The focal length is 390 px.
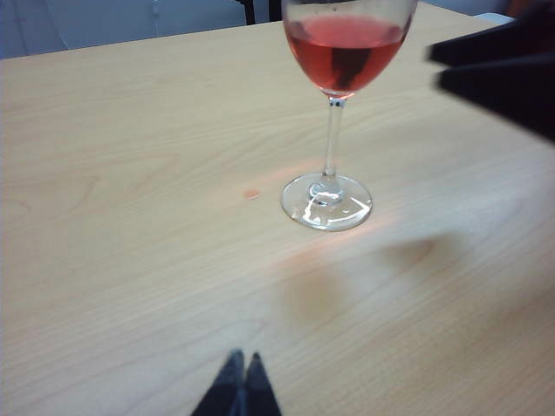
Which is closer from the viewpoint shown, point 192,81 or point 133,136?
point 133,136

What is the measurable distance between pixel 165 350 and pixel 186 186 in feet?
0.51

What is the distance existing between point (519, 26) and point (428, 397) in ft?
0.72

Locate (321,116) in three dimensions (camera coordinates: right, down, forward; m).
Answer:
(0.050, -0.103, 0.445)

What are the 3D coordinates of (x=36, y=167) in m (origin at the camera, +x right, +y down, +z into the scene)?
(-0.216, -0.037, 0.362)

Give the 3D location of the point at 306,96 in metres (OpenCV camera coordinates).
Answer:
(0.036, -0.138, 0.488)

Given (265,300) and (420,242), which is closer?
(265,300)

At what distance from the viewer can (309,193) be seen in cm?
33.3

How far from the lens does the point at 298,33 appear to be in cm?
21.0

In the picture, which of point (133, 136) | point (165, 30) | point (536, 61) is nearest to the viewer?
point (536, 61)

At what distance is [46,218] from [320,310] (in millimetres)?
220

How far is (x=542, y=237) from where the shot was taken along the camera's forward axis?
293 mm

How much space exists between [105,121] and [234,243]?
242 millimetres

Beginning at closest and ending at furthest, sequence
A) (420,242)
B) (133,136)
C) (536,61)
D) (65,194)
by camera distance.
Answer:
(536,61) < (420,242) < (65,194) < (133,136)

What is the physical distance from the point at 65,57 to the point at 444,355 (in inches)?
24.26

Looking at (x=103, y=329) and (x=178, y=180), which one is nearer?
(x=103, y=329)

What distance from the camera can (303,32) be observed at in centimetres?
20.7

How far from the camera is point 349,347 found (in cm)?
22.2

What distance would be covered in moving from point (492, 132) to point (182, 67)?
1.324 ft

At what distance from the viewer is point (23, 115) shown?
1.446 ft

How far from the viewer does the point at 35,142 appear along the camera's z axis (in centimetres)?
39.5

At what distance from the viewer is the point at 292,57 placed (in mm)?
596

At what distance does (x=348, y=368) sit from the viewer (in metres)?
0.21
